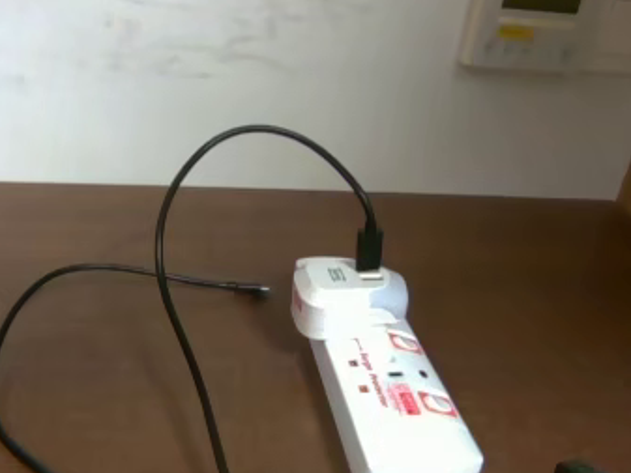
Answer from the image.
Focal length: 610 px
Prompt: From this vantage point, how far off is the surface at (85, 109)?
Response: 55.8 centimeters

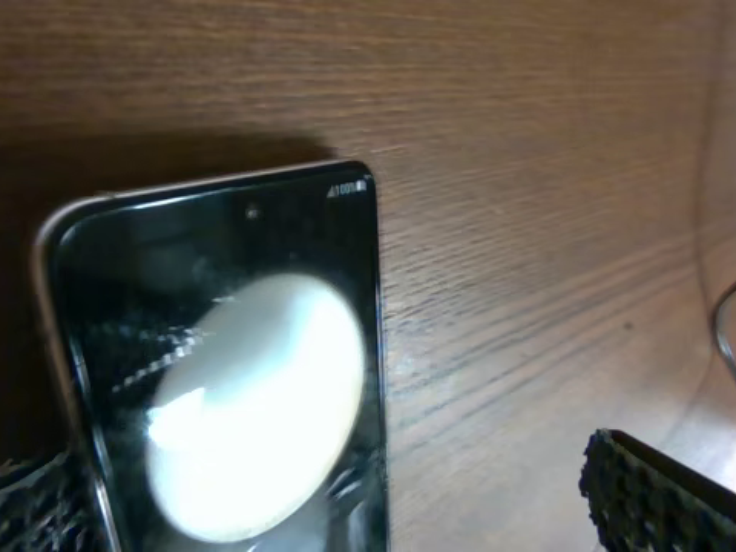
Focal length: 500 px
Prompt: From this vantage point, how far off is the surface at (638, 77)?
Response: 19.6 centimeters

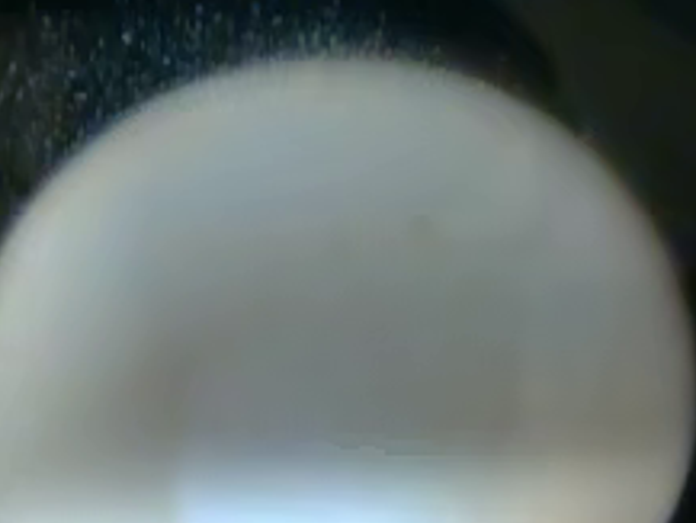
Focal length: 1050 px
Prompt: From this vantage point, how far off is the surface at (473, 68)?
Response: 8.2 centimeters

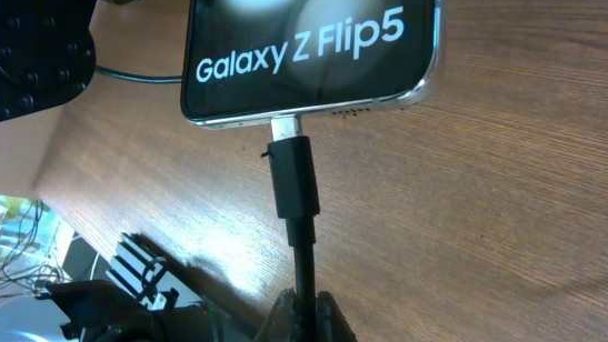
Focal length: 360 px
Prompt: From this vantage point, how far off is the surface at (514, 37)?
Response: 28.9 centimeters

